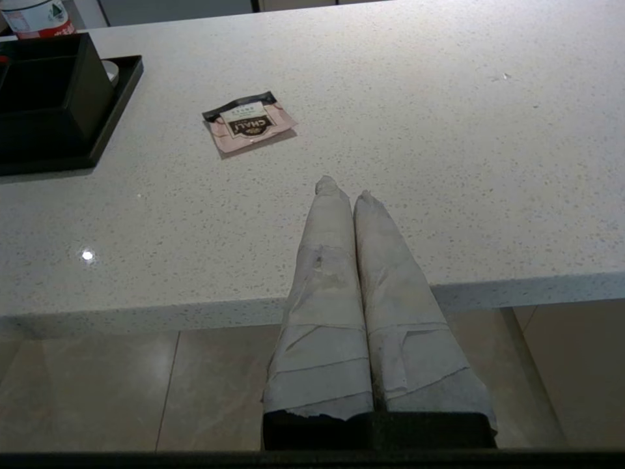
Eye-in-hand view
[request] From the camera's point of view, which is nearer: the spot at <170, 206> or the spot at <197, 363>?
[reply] The spot at <170, 206>.
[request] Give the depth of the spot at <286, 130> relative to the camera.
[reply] 47.8 centimetres.
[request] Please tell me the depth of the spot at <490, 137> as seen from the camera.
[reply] 44.3 centimetres.
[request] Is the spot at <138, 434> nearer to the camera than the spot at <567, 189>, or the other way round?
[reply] The spot at <567, 189>.
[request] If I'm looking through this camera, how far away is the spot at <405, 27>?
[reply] 64.2 centimetres.
